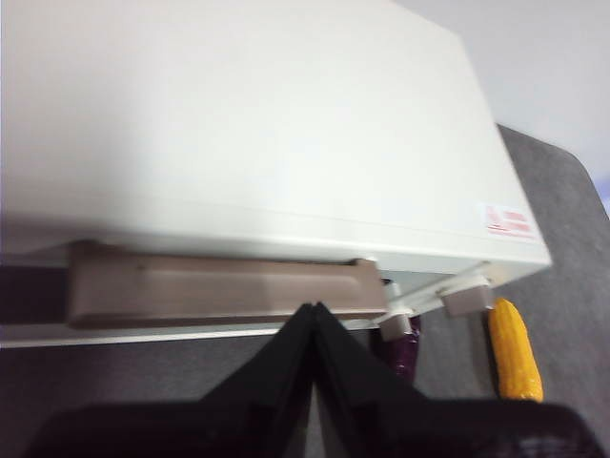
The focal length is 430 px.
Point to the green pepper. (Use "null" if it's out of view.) null
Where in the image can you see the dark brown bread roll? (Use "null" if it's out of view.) null
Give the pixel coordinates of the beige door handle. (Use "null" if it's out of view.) (220, 291)
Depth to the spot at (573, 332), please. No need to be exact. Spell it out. Sixty-five centimetres
